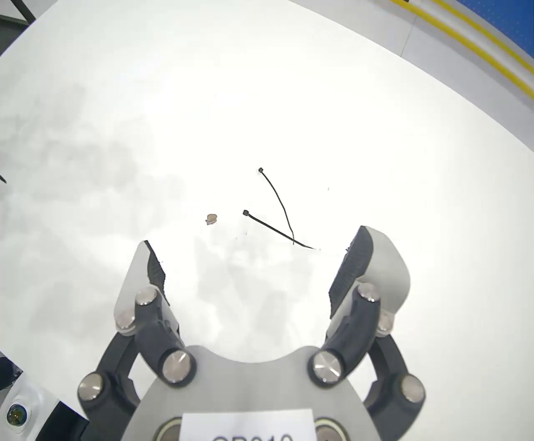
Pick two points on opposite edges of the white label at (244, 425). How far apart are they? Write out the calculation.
Real span ~ 3.2 cm
Opposite edges: (181, 425), (314, 425)
Span in pixels = 314 - 181 = 133 px
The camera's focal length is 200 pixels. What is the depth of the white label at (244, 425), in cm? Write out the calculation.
Distance = focal length * real span / span in pixels = 200 * 3.2 / 133 = 4.8 cm
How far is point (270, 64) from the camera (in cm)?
27.5
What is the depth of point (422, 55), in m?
1.184
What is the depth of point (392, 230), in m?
0.239
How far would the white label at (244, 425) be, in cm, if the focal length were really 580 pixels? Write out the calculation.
Distance = focal length * real span / span in pixels = 580 * 3.2 / 133 = 14.0 cm
